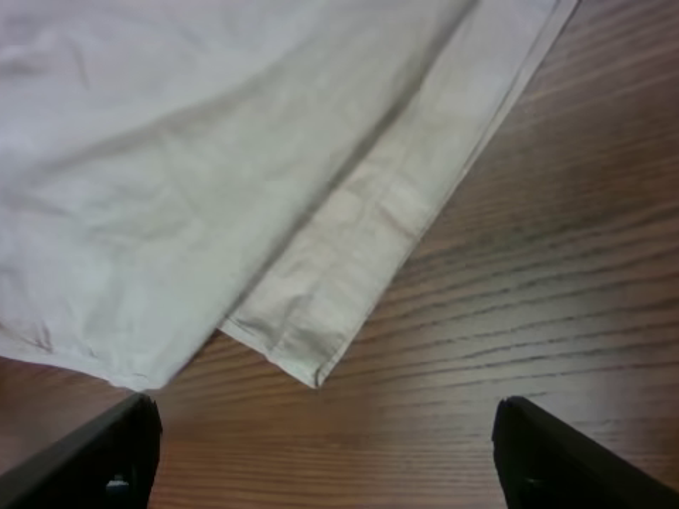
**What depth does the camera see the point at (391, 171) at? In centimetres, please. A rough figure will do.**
Its depth is about 22 cm.

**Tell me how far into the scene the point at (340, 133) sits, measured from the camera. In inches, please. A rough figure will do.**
It's roughly 9 in from the lens.

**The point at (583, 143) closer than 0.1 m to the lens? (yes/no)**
No.

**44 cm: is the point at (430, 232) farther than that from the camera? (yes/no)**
No.

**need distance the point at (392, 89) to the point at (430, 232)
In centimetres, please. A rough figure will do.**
7 cm

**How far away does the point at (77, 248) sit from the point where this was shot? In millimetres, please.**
307 mm, roughly.

